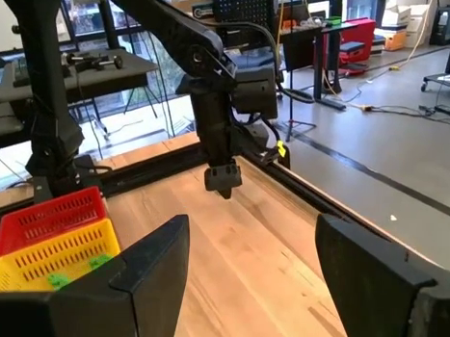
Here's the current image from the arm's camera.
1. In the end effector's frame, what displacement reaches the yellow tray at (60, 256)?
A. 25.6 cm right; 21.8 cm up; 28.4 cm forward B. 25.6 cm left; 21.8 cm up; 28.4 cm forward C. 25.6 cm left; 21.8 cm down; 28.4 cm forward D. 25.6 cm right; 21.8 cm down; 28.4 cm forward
C
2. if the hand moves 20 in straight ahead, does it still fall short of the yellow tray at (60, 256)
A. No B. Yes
A
